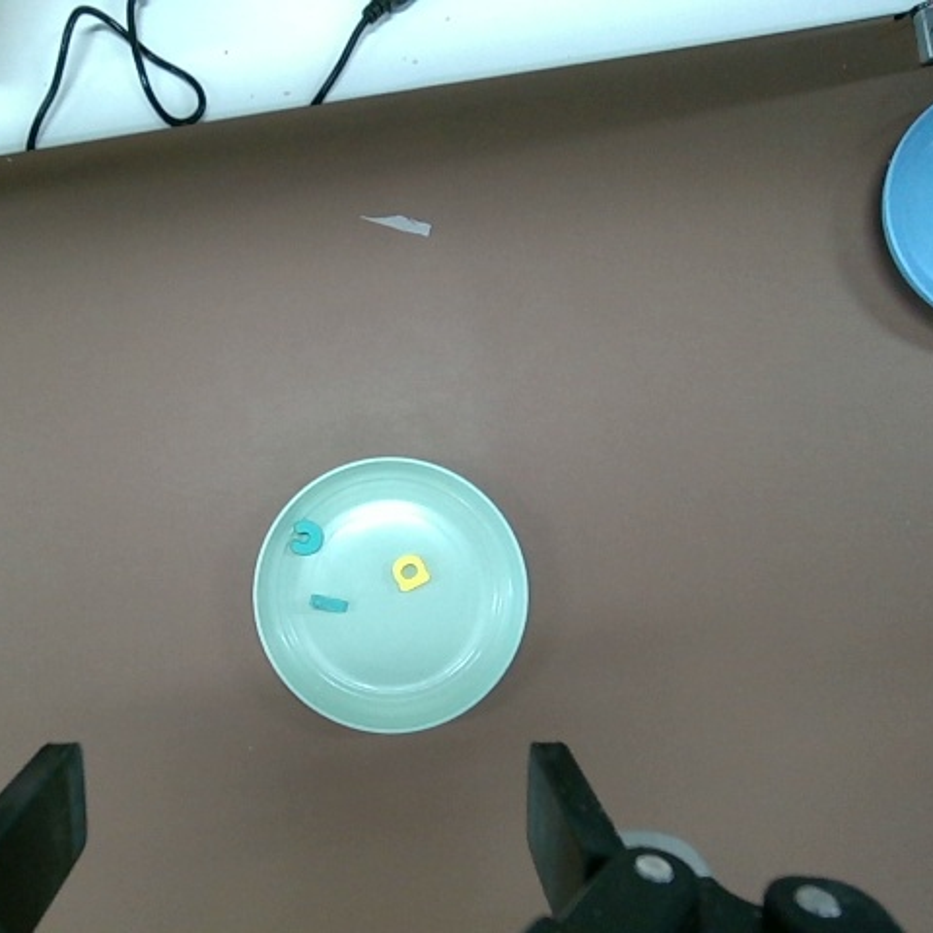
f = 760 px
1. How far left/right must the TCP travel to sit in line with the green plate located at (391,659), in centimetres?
About 3.6 cm to the right, I think.
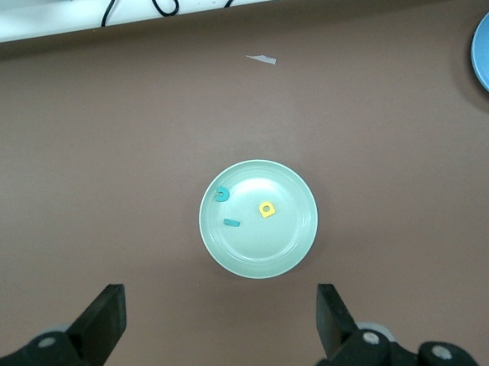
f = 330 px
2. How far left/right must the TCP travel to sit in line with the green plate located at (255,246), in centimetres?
About 3.2 cm to the right, I think.
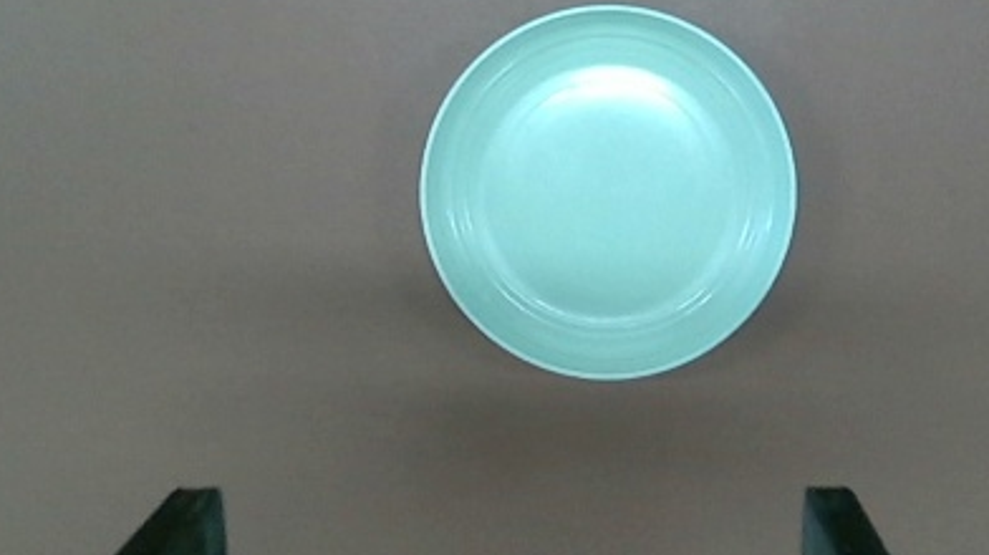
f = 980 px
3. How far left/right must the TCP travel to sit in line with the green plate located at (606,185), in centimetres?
About 2.5 cm to the right, I think.
